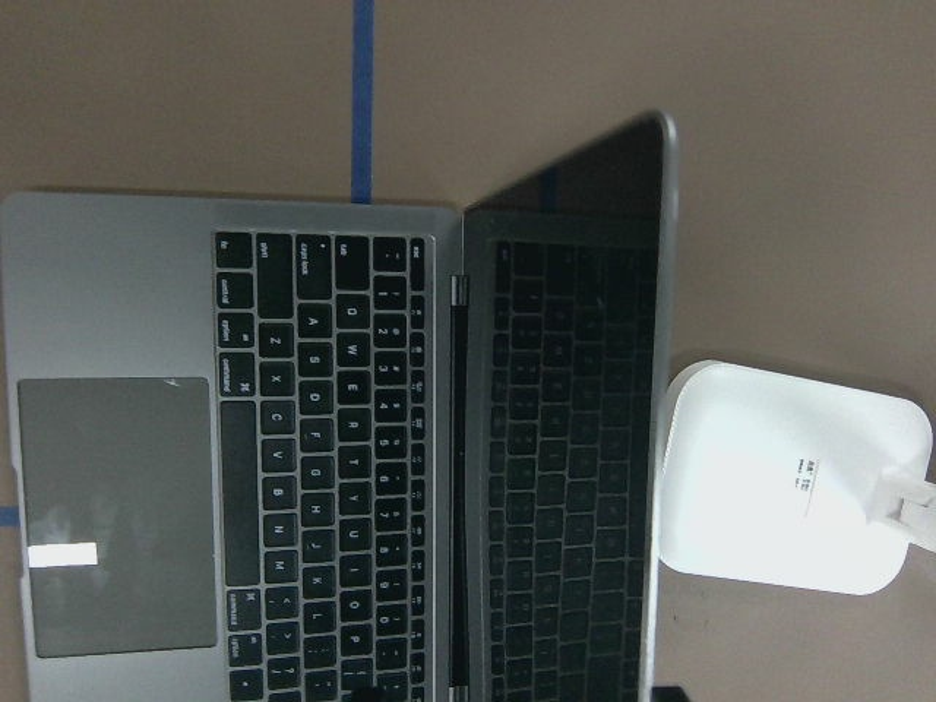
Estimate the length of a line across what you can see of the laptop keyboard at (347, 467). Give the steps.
Real span ≈ 10.4 cm
Endpoints: (221, 467), (424, 467)
Span in the image = 424 - 221 = 203 px
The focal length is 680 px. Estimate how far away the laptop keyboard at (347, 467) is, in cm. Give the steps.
Distance from the camera = focal length × real span / span in the image = 680 × 10.4 / 203 = 34.8 cm
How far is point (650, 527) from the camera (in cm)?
18.3
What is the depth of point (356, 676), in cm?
36.8
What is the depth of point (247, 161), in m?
0.340
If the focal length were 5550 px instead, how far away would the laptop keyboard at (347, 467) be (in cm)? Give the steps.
Distance from the camera = focal length × real span / span in the image = 5550 × 10.4 / 203 = 284.3 cm
